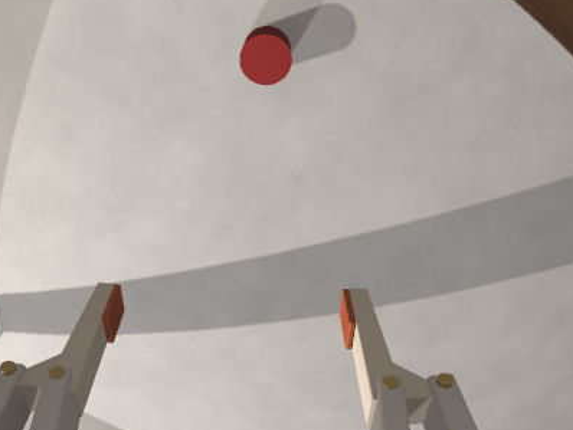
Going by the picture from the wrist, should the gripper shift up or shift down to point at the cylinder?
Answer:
The answer is up.
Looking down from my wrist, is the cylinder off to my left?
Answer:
no
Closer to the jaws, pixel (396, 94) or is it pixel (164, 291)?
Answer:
Pixel (396, 94) — that one's closer.
